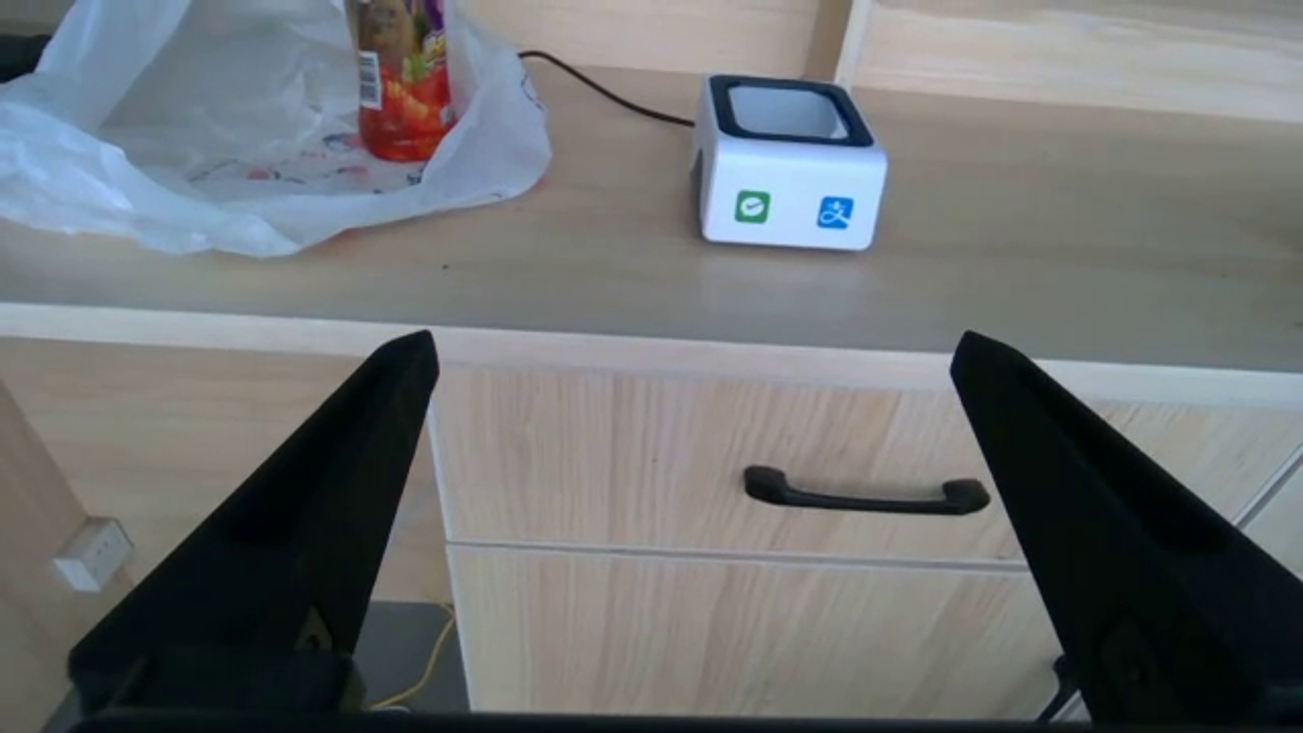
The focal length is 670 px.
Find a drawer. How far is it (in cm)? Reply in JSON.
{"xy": [595, 459], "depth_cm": 35.3}
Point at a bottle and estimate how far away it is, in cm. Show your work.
Pixel: (404, 115)
Opposite edges: (362, 81), (447, 79)
Apparent size = √((447 − 362)² + (81 − 79)²) = 85 px
True size ≈ 5.3 cm
Distance = focal length × true size / apparent size = 670 × 5.3 / 85 = 41.8 cm
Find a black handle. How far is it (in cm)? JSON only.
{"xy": [966, 499], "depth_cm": 36.1}
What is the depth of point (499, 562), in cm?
40.6
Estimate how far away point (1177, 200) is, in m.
0.516
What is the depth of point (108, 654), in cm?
6.5
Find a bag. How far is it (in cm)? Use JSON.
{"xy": [184, 145], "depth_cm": 41.7}
